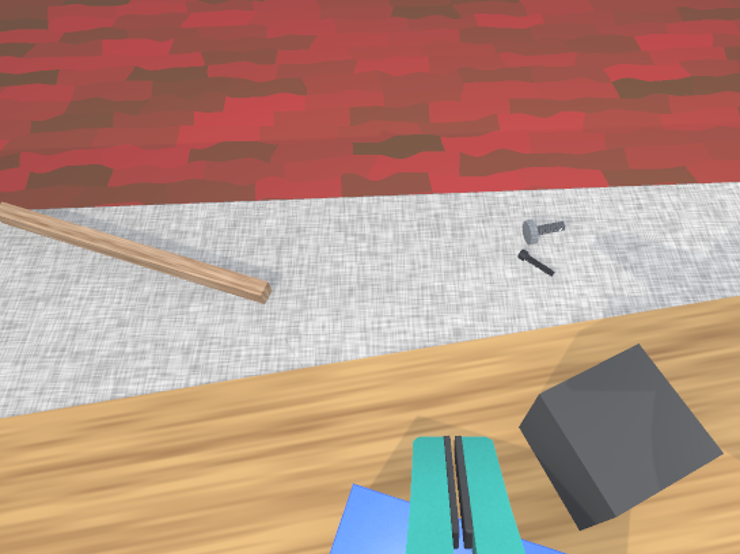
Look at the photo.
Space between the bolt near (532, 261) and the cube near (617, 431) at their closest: 6.4 cm
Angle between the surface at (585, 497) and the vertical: 0°
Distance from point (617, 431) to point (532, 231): 12.9 cm
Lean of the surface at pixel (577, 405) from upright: 90°
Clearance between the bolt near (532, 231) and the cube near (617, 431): 8.6 cm
